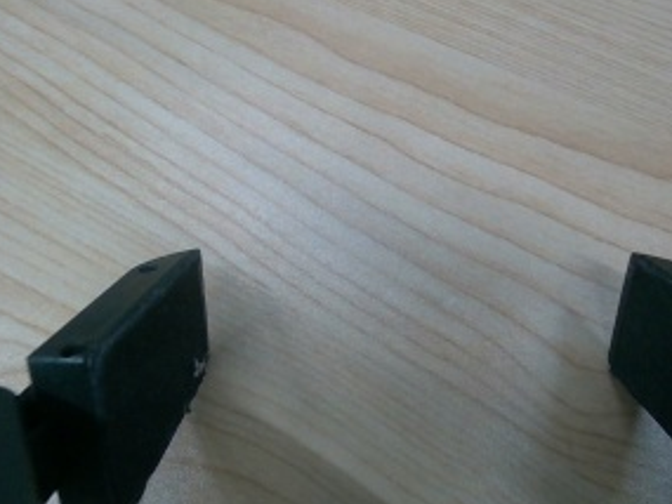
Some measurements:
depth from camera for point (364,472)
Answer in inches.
about 3.7 in
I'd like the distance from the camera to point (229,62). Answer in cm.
about 14.3 cm
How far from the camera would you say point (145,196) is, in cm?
about 12.3 cm
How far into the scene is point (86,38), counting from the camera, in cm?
about 15.0 cm
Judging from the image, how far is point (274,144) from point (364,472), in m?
about 0.079 m
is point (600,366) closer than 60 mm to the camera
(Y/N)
N
